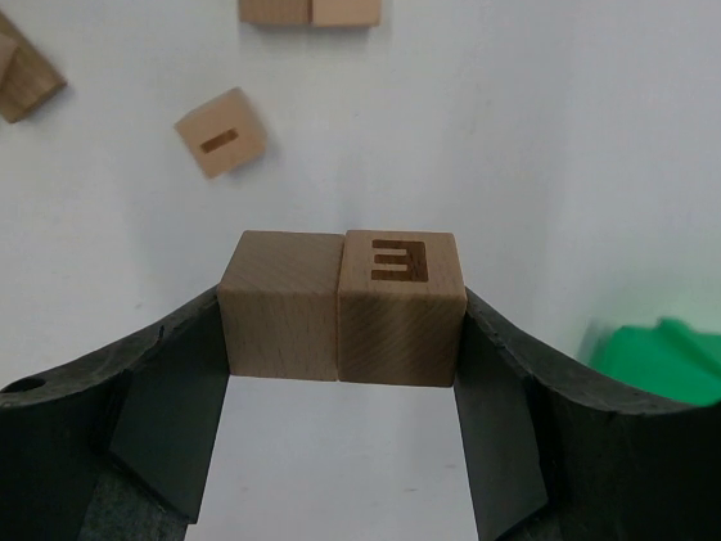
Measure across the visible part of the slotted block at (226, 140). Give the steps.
Actual size ≈ 3.0 cm
Edge pixels: (206, 104), (239, 164)
Size in pixels = sqrt((239 - 206)^2 + (164 - 104)^2) = 68 px
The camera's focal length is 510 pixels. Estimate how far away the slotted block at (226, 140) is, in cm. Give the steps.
Depth = focal length * actual size / size in pixels = 510 * 3.0 / 68 = 22.5 cm
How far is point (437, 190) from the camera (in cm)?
28.6
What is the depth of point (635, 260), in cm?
31.9
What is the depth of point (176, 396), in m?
0.099
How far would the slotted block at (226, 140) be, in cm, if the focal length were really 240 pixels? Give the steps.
Depth = focal length * actual size / size in pixels = 240 * 3.0 / 68 = 10.6 cm
